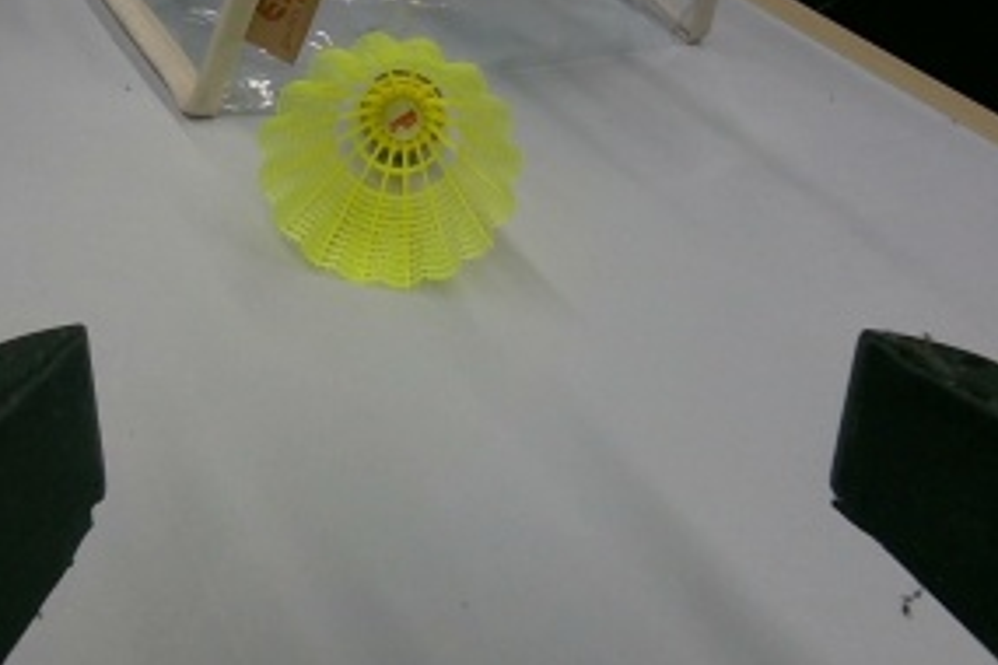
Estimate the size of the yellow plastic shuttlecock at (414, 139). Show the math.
Real size ≈ 6.4 cm
Opposite edges: (303, 251), (479, 75)
Size in pixels = √((479 − 303)² + (251 − 75)²) = 249 px
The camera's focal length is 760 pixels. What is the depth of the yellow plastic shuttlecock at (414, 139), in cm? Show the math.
Distance = focal length × real size ÷ size in pixels = 760 × 6.4 ÷ 249 = 19.5 cm
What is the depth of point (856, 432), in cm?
8.9
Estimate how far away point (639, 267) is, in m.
0.230
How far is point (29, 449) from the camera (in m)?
0.072
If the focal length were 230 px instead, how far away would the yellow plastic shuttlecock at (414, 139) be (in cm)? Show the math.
Distance = focal length × real size ÷ size in pixels = 230 × 6.4 ÷ 249 = 5.9 cm
